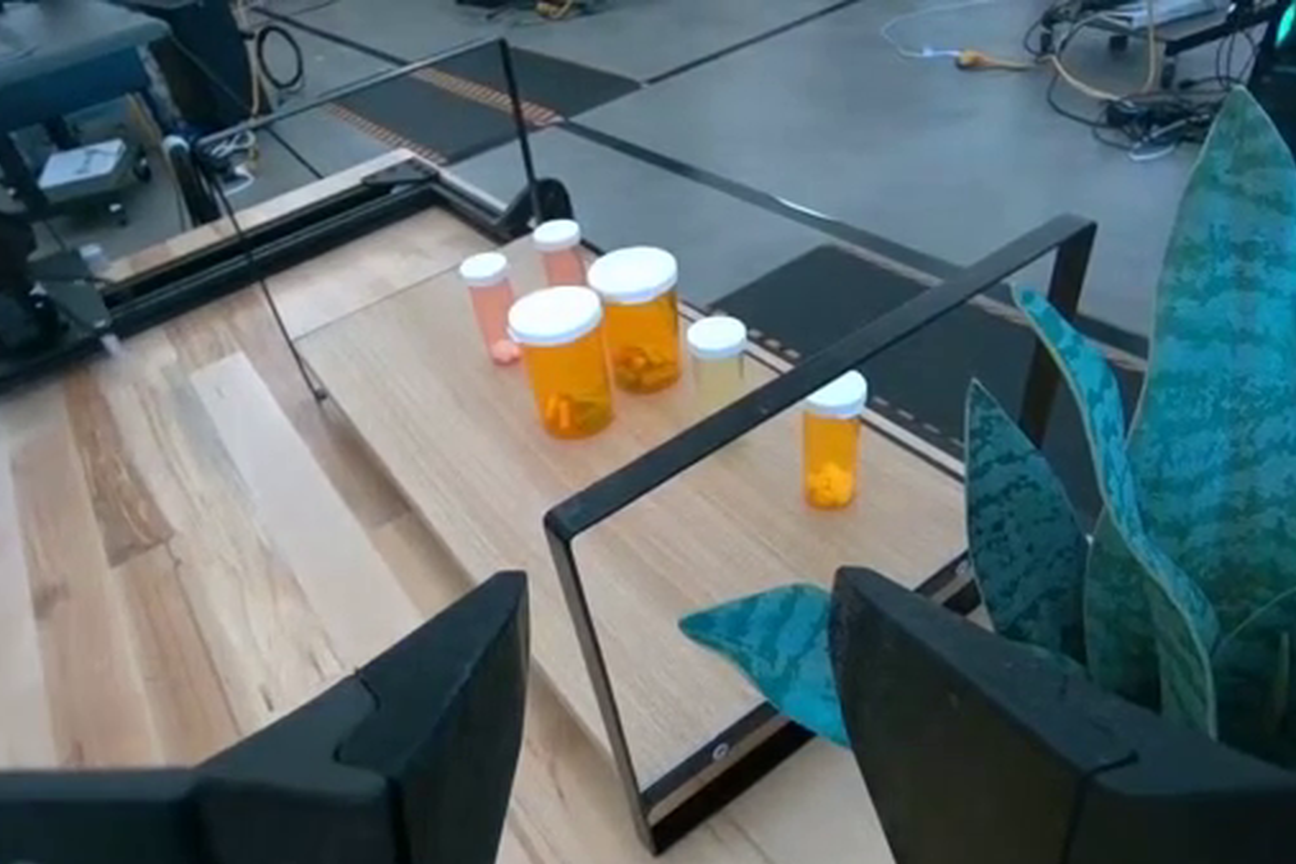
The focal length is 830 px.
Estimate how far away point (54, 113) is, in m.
1.009
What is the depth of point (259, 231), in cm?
78.6
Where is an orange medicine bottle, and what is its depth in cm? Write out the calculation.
Location: (558, 310)
Edge pixels: (552, 290), (569, 437)
Span in the image = sqrt((569 - 552)^2 + (437 - 290)^2) = 148 px
Physical span: about 7.5 cm
Depth = focal length * physical span / span in the image = 830 * 7.5 / 148 = 42.1 cm
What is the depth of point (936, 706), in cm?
7.7
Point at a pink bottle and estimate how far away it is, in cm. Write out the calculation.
Location: (484, 269)
Edge pixels: (479, 254), (514, 361)
Span in the image = sqrt((514 - 479)^2 + (361 - 254)^2) = 113 px
Physical span: about 6.6 cm
Depth = focal length * physical span / span in the image = 830 * 6.6 / 113 = 48.5 cm
